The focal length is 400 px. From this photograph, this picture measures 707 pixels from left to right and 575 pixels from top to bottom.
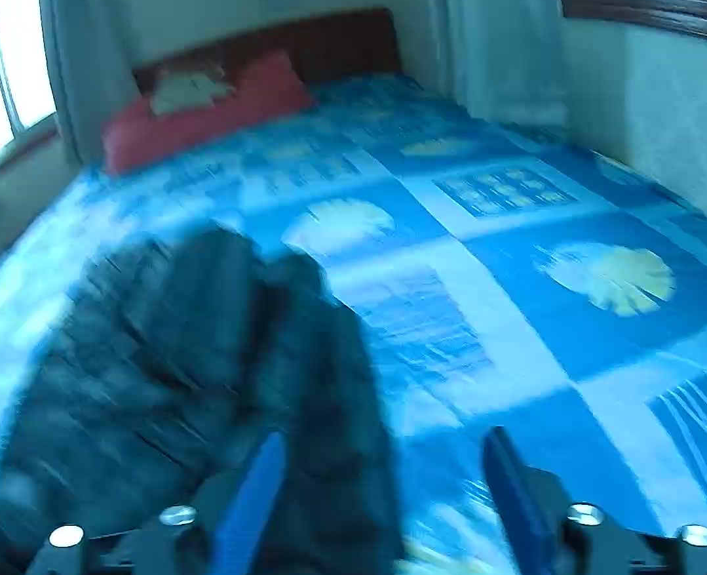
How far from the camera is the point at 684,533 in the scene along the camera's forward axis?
0.155 ft

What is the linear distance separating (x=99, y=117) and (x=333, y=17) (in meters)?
1.129

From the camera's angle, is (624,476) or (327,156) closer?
(624,476)

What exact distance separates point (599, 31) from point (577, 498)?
0.710m

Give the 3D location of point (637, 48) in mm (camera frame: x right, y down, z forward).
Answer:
(425, -394, 431)

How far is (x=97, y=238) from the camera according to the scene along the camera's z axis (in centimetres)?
76.0

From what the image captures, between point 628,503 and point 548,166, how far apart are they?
550 millimetres

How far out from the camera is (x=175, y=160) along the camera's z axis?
1.177 metres

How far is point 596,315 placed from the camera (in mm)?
303

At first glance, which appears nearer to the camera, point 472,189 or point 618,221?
point 618,221

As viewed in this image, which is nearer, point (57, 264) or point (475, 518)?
point (475, 518)

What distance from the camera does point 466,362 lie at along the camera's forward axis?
0.978 ft

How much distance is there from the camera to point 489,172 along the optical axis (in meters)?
0.595

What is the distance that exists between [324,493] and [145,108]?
165.0cm

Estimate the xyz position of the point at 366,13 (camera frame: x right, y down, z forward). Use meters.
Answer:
(0.032, -1.255, 1.528)

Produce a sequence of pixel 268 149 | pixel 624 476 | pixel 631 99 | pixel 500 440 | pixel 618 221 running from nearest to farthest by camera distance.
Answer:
pixel 500 440, pixel 624 476, pixel 618 221, pixel 631 99, pixel 268 149

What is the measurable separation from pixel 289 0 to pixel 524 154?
1491 millimetres

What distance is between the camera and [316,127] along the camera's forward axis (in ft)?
3.512

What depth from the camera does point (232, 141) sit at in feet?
3.884

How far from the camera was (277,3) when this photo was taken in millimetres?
1478

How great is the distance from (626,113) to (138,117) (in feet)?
5.174

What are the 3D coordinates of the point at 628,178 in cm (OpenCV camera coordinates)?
(42.7, -18.8, 51.4)

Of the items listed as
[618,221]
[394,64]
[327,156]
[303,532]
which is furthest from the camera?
[394,64]
